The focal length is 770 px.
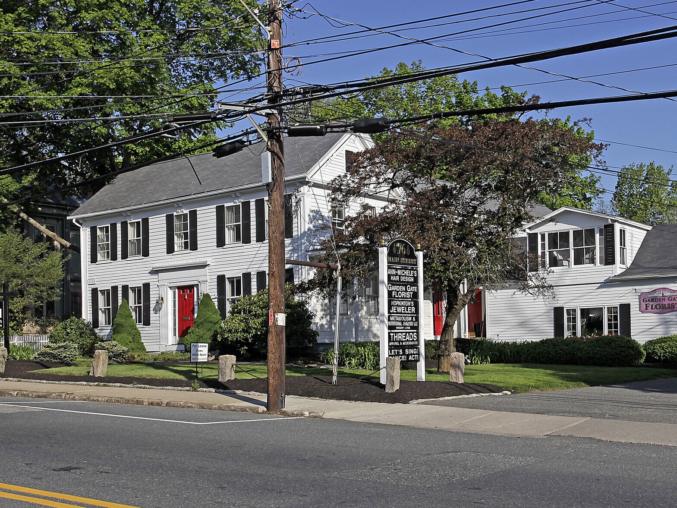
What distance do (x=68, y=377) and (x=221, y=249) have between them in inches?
407

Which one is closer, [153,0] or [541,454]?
[541,454]

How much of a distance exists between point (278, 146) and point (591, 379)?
11.4 m

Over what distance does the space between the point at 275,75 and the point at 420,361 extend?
7566 mm

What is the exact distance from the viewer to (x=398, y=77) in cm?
1473

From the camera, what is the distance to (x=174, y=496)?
24.9ft

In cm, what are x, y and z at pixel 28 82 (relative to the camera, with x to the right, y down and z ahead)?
(-1406, -778, 3584)

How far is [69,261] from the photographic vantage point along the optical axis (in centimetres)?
4878

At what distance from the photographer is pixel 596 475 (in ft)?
28.0

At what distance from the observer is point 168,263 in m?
34.2

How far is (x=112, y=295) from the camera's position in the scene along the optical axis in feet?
120

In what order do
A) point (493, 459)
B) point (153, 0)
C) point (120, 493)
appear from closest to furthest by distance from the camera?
point (120, 493) < point (493, 459) < point (153, 0)

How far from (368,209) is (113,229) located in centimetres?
1809

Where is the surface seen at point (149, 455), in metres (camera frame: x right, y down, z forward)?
(-2.40, 2.56, 9.92)

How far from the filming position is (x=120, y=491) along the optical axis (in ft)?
25.8

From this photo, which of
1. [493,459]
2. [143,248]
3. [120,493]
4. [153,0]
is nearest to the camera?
[120,493]

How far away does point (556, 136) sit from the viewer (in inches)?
788

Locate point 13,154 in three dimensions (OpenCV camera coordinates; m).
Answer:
(-16.59, -5.09, 40.35)

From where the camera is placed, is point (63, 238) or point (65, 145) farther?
point (63, 238)

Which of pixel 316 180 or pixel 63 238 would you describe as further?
pixel 63 238

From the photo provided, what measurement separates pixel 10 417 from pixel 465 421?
8.28m

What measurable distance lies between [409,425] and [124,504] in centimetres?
712

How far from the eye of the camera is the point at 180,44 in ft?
127
